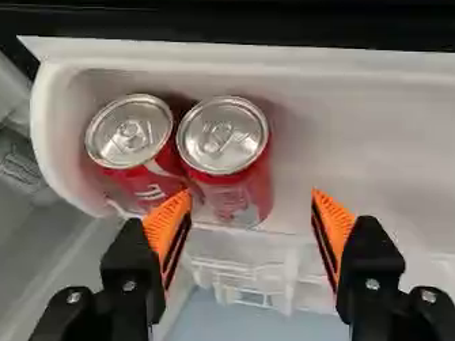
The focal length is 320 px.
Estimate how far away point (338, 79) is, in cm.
17.0
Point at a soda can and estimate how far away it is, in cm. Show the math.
Location: (131, 135)
Opposite edges: (102, 172), (173, 132)
Apparent size = sqrt((173 - 102)^2 + (172 - 132)^2) = 81 px
True size ≈ 4.6 cm
Depth = focal length * true size / apparent size = 320 * 4.6 / 81 = 18.2 cm
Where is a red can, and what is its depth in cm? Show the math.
Location: (224, 135)
Opposite edges: (184, 163), (267, 160)
Apparent size = sqrt((267 - 184)^2 + (163 - 160)^2) = 83 px
True size ≈ 4.7 cm
Depth = focal length * true size / apparent size = 320 * 4.7 / 83 = 18.1 cm
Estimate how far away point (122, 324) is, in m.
0.108
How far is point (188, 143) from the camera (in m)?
0.189
